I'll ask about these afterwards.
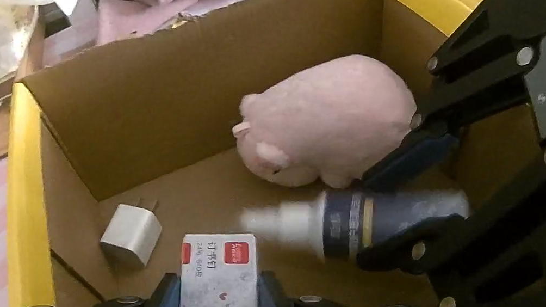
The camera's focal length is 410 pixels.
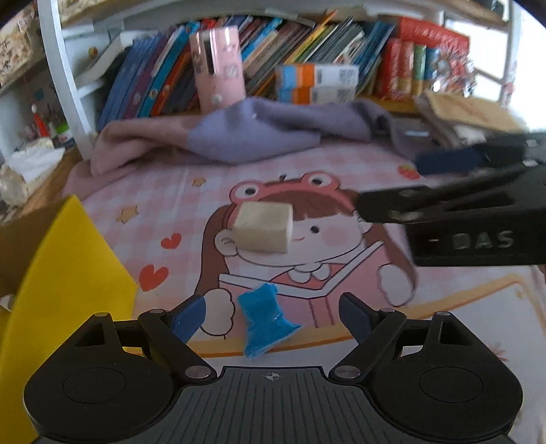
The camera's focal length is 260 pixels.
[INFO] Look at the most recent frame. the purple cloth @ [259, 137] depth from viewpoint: 13.4 inches
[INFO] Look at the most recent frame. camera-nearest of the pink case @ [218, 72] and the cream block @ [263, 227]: The cream block
